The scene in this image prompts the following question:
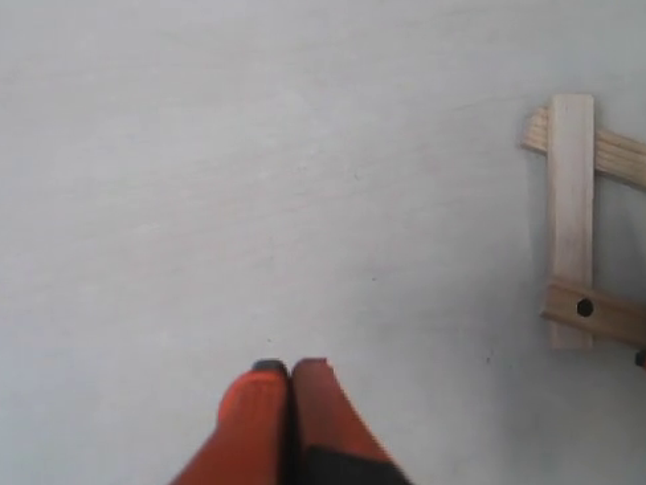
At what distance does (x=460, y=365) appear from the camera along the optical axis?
286 millimetres

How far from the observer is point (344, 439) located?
0.289ft

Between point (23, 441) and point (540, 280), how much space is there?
0.22m

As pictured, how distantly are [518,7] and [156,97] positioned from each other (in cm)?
17.3

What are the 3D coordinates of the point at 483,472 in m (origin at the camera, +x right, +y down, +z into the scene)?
(0.068, 0.097, 0.284)

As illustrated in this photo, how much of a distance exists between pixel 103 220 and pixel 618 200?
23.1cm

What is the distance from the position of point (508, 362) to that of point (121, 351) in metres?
0.17

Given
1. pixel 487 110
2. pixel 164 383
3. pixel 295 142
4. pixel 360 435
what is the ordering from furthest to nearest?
pixel 487 110
pixel 295 142
pixel 164 383
pixel 360 435

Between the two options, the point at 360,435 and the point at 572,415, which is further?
the point at 572,415

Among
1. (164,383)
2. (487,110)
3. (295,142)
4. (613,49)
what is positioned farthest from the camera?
(613,49)

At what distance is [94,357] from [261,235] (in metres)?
0.08

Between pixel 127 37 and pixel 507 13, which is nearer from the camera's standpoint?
pixel 127 37

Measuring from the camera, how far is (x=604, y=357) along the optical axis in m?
0.30

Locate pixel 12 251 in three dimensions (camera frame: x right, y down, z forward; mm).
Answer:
(-119, 3, 246)

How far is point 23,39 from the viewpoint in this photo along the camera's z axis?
0.833 ft

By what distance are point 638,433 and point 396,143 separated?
0.17 meters

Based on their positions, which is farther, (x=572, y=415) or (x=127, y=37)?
(x=572, y=415)

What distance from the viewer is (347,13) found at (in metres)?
0.29

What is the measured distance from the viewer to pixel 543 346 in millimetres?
296

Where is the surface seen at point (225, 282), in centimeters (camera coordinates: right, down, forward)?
(-4.0, 1.7, 26.4)

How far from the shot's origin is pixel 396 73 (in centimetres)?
29.2

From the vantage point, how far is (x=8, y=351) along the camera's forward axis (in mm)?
242

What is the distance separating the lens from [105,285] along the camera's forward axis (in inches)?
9.96
